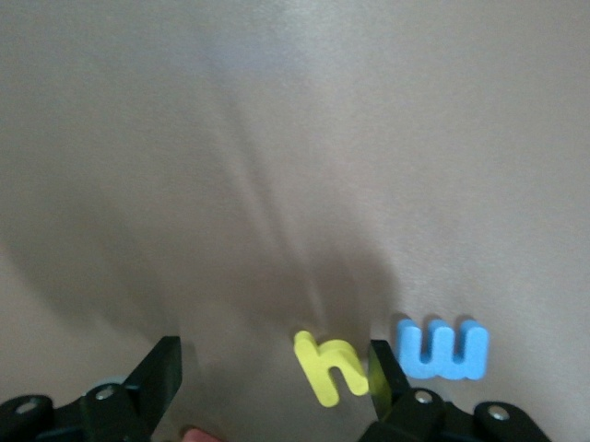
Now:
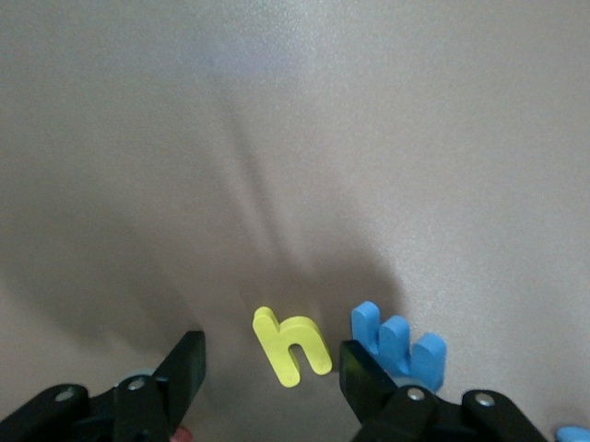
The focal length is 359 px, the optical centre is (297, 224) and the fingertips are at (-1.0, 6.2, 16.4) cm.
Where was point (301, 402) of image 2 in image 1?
[339, 421]
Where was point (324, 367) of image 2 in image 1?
[361, 389]
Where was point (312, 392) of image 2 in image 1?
[349, 411]
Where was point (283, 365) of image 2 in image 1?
[323, 386]
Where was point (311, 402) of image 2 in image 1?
[347, 421]
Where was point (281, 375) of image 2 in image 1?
[321, 395]
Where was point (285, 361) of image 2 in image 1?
[324, 382]
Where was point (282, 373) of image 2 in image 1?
[321, 394]
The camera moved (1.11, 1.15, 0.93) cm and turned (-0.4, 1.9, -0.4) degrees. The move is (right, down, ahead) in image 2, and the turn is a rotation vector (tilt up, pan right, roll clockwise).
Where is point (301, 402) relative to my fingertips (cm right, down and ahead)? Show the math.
Same point in image 1: (339, 421)
Lens distortion: small
Without the rotation = (339, 421) rotated by (0.4, -1.9, 0.4) degrees = (325, 417)
Shift in x = 325 − 301 = 24 px
Pixels from centre = 325 − 297 = 28 px
Depth = (focal length × move right − pixels from centre × move ahead) / shift = (359 × 1.11 − 28 × 0.93) / 24 = (398.49 − 26.04) / 24 = 372.45 / 24 = 15.5 cm
Right of the camera = (x − centre x) × depth / focal length = (301 − 297) × 15.5 / 359 = 0.2 cm
Down from the camera = (y − centre y) × depth / focal length = (402 − 224) × 15.5 / 359 = 7.7 cm
Offset = (right, down, depth) − fingertips = (0.2, 7.7, 15.5) − (-1.0, 6.2, 16.4) = (1.2, 1.5, -0.9) cm
Between the fingers? maybe
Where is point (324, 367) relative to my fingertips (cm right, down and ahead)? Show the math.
Same point in image 1: (361, 389)
Lens distortion: small
Without the rotation = (361, 389) rotated by (0.4, -1.9, 0.4) degrees = (347, 386)
Shift in x = 347 − 324 = 23 px
Pixels from centre = 347 − 297 = 50 px
Depth = (focal length × move right − pixels from centre × move ahead) / shift = (359 × 1.11 − 50 × 0.93) / 23 = (398.49 − 46.5) / 23 = 351.99 / 23 = 15.3 cm
Right of the camera = (x − centre x) × depth / focal length = (324 − 297) × 15.3 / 359 = 1.2 cm
Down from the camera = (y − centre y) × depth / focal length = (367 − 224) × 15.3 / 359 = 6.1 cm
Offset = (right, down, depth) − fingertips = (1.2, 6.1, 15.3) − (-1.0, 6.2, 16.4) = (2.2, -0.1, -1.1) cm
Between the fingers? maybe
